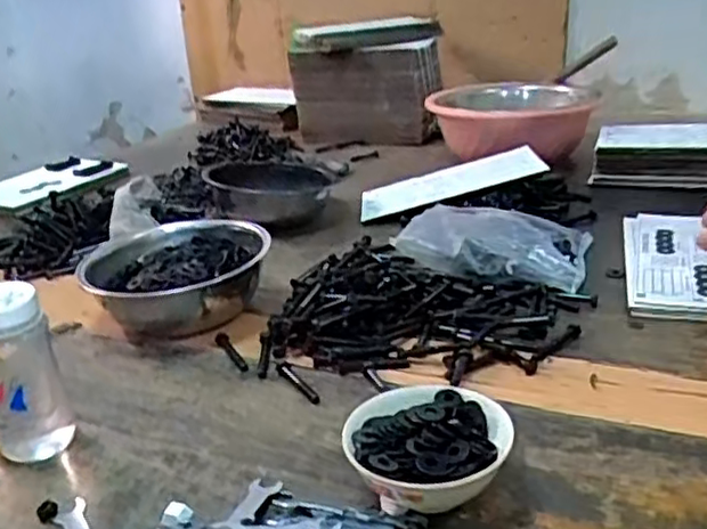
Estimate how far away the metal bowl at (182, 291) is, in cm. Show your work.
Edge pixels: (82, 289), (269, 233)
Actual size: about 27.1 cm
Apparent size = sqrt((269 - 82)^2 + (289 - 233)^2) = 195 px
Focal length: about 740 px
Depth = focal length * actual size / apparent size = 740 * 27.1 / 195 = 102.8 cm
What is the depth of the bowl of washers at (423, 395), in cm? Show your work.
Edge pixels: (340, 442), (514, 442)
Actual size: about 14.7 cm
Apparent size = 514 - 340 = 174 px
Depth = focal length * actual size / apparent size = 740 * 14.7 / 174 = 62.5 cm
